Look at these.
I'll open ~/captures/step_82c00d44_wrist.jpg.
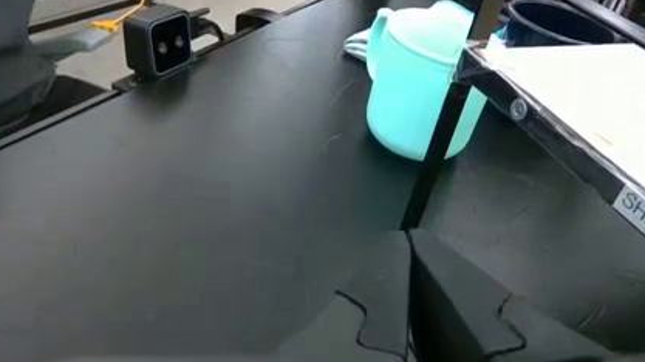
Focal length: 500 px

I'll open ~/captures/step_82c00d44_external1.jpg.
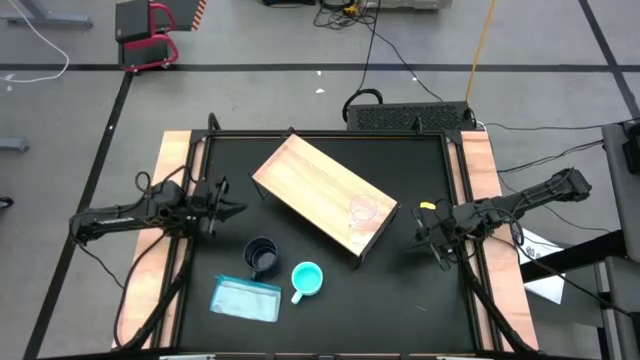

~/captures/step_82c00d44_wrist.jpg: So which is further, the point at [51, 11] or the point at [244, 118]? the point at [51, 11]
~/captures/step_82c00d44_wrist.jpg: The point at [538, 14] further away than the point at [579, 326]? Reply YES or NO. YES
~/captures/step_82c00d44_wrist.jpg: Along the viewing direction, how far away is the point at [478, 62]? 18.8 centimeters
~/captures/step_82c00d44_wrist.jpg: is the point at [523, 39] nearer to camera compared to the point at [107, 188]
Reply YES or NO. NO
